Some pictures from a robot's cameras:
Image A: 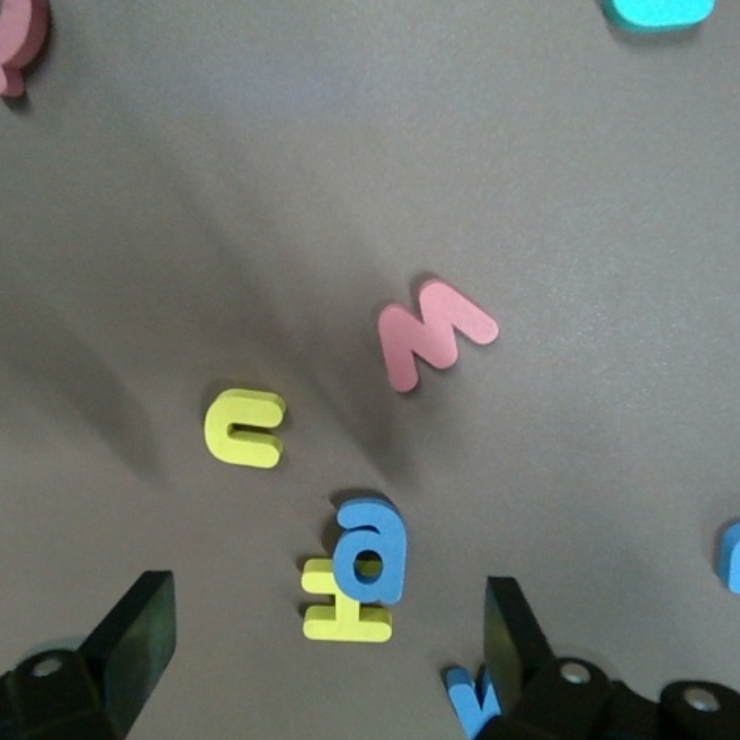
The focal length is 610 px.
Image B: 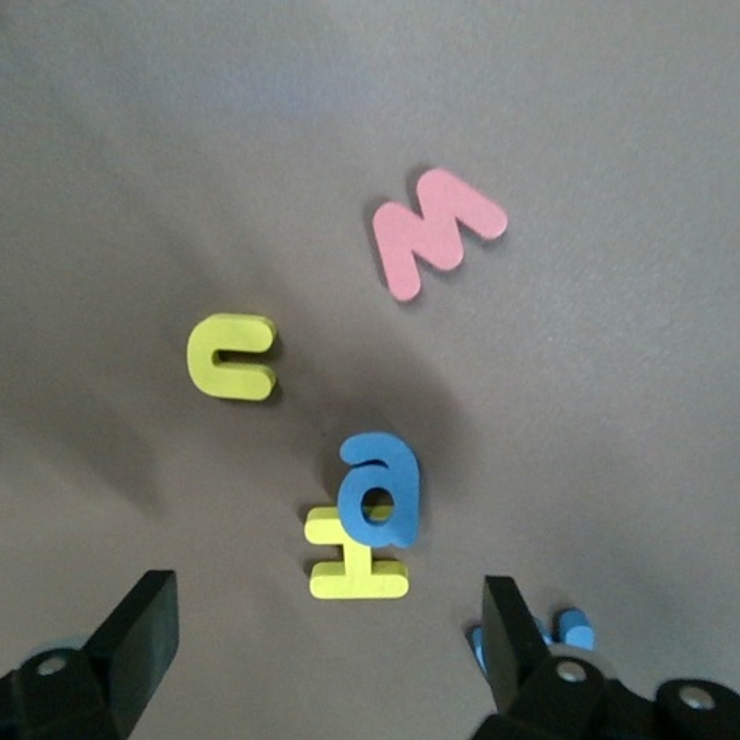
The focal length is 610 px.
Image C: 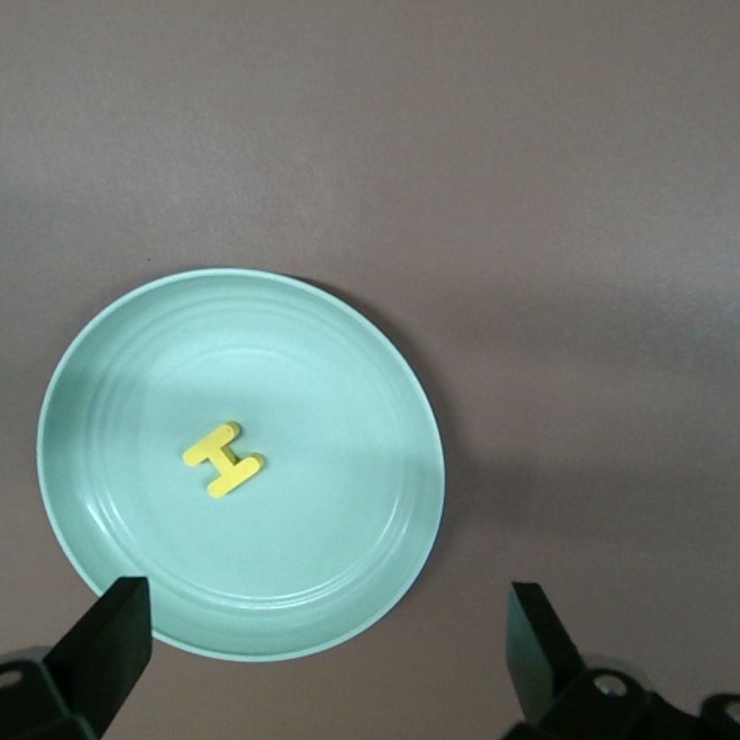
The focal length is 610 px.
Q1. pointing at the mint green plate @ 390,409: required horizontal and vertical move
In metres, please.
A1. 0.021 m right; 0.037 m up

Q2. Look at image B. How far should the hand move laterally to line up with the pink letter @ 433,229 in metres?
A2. 0.027 m right

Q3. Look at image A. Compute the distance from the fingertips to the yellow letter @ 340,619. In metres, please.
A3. roughly 0.054 m

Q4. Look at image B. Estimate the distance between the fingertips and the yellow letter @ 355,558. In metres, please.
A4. roughly 0.027 m

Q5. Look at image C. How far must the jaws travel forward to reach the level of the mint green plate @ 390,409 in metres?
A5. roughly 0.135 m

